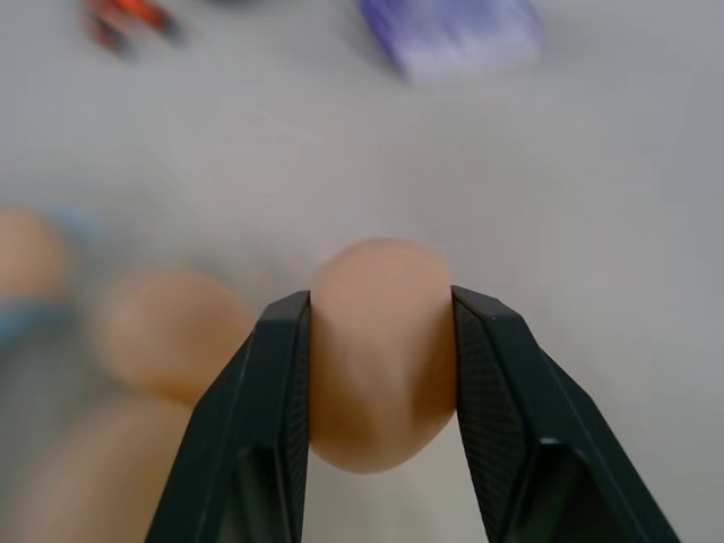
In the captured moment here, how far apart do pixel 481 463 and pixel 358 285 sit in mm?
38

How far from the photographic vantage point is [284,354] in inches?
2.68

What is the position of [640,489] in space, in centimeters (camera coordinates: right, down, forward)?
(3.7, 2.8, 5.6)

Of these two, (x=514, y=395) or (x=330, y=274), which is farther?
(x=330, y=274)

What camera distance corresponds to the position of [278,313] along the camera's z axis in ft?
0.258

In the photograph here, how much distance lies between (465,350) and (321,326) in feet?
0.087

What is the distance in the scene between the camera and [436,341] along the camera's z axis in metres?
0.085

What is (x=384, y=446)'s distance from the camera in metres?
0.083

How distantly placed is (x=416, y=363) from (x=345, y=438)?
0.019 metres

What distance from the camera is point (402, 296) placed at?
0.087m

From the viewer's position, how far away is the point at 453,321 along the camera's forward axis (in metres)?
0.087

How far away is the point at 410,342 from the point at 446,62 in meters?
0.234

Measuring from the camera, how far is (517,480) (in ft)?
0.201

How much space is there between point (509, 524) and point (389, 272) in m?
0.048

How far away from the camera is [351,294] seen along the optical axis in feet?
0.282

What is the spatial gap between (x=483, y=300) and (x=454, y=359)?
0.013 metres

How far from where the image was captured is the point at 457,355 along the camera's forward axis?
85mm

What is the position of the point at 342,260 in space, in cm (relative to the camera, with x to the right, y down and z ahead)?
(-0.3, -0.2, 9.5)

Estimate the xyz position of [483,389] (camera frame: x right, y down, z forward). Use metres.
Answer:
(0.020, 0.019, 0.071)
